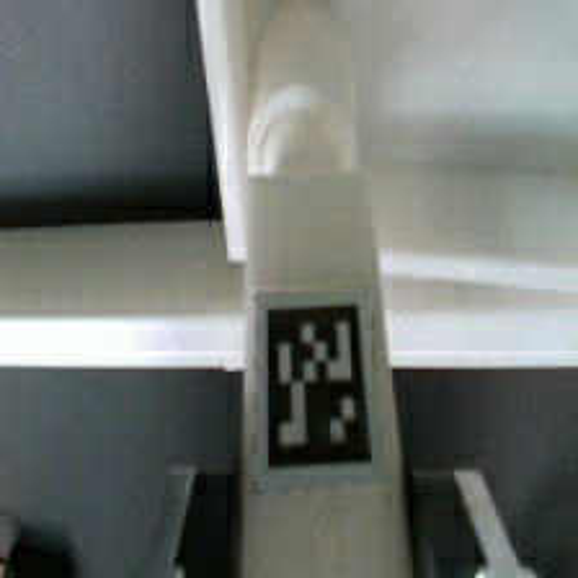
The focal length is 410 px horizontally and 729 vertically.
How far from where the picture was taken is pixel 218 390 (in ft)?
0.791

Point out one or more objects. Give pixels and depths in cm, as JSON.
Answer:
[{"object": "white panel", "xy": [117, 272], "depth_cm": 17.2}]

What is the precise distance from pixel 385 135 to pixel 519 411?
139 millimetres

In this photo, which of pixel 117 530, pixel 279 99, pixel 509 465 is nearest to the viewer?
pixel 279 99

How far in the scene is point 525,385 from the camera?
0.699 feet

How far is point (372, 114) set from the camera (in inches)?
5.59

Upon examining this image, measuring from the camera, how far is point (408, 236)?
136 millimetres

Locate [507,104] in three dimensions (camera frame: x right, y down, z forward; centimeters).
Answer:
(7.1, -3.4, 13.7)

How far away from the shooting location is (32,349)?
177mm

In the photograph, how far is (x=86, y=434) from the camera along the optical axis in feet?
0.922

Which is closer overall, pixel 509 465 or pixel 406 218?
pixel 406 218

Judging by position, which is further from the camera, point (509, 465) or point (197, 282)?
point (509, 465)

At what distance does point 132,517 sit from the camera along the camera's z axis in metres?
0.344

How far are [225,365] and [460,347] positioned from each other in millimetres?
93

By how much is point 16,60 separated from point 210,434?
16.3 cm

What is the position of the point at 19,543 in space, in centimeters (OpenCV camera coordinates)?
(-26.8, 14.3, 39.9)

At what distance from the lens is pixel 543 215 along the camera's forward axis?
0.456 feet

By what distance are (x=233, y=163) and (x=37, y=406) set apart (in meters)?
0.229
